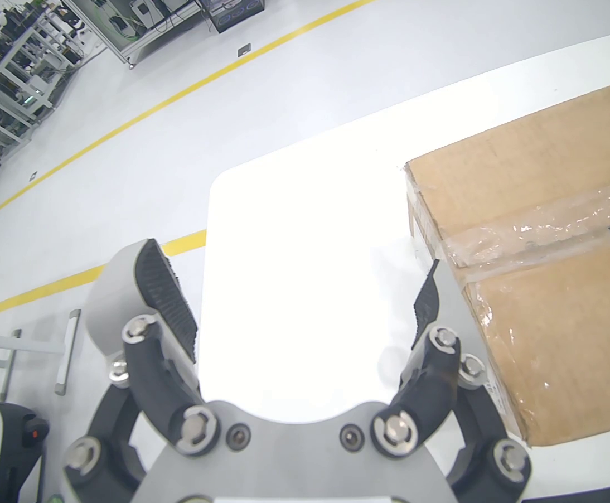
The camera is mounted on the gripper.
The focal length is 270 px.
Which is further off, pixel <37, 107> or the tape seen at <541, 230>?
The farther one is pixel <37, 107>.
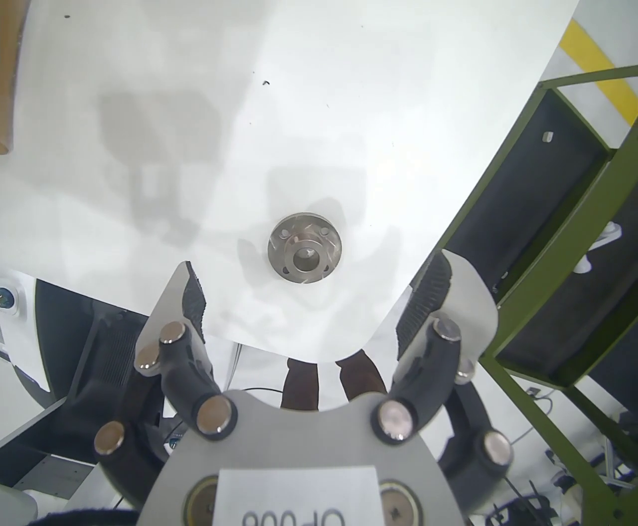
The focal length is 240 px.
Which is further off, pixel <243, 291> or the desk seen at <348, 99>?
The farther one is pixel <243, 291>.
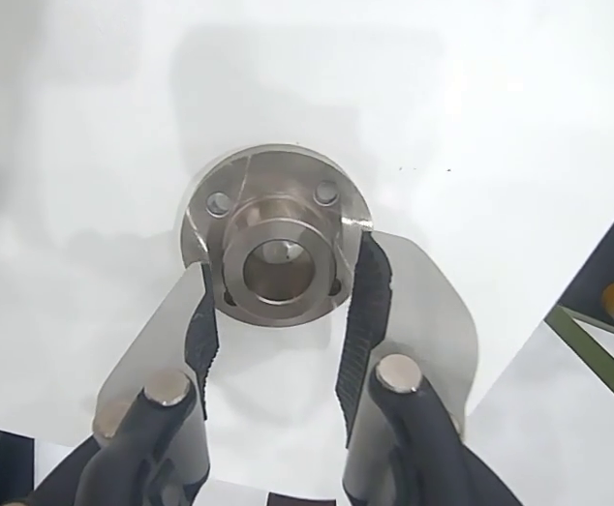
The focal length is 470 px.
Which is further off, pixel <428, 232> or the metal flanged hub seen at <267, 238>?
The farther one is pixel <428, 232>.
